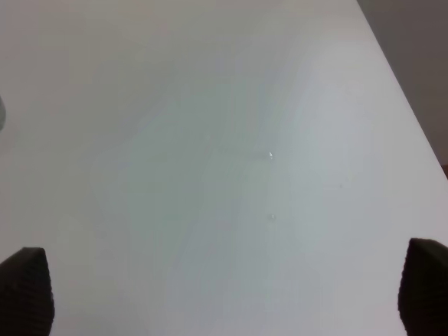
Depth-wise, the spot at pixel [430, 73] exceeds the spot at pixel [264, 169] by 43 centimeters.
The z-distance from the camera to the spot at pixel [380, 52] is 54 centimeters.
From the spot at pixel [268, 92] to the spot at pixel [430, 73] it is 50 centimeters.
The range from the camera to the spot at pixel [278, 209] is 39 centimeters.
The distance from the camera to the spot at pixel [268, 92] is 48 centimeters.
